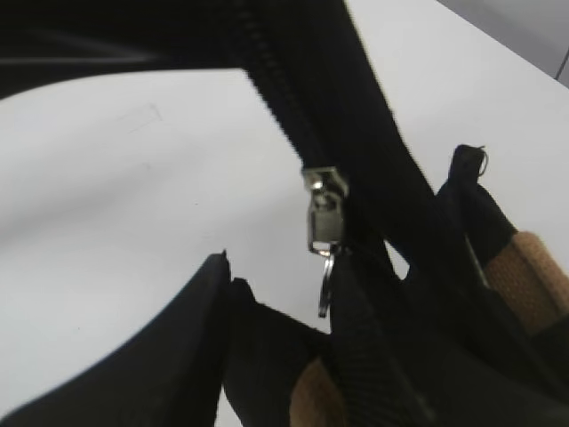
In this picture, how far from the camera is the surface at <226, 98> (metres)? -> 0.464
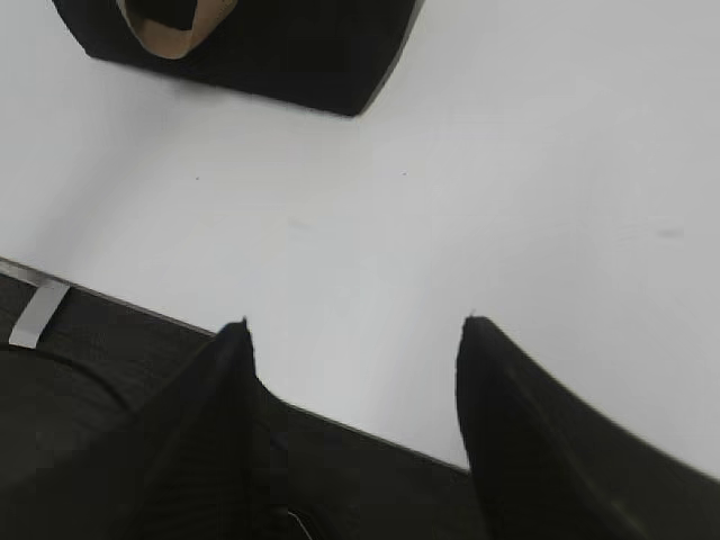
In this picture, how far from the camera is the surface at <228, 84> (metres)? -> 0.419
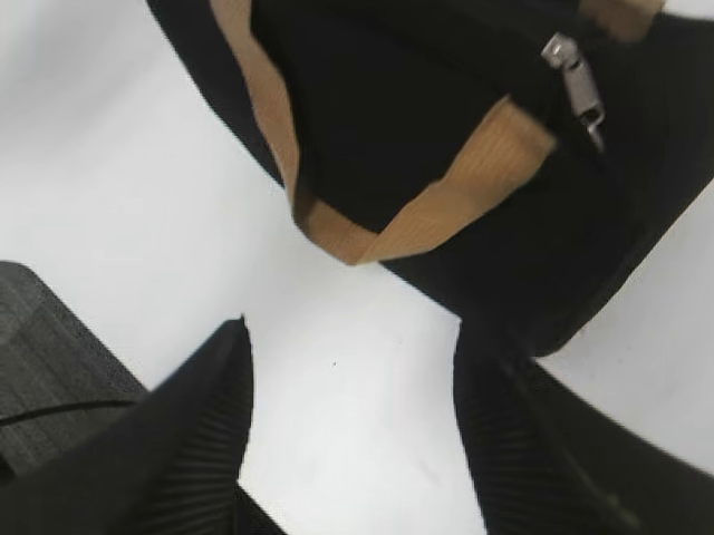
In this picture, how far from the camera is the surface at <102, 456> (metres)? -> 0.070
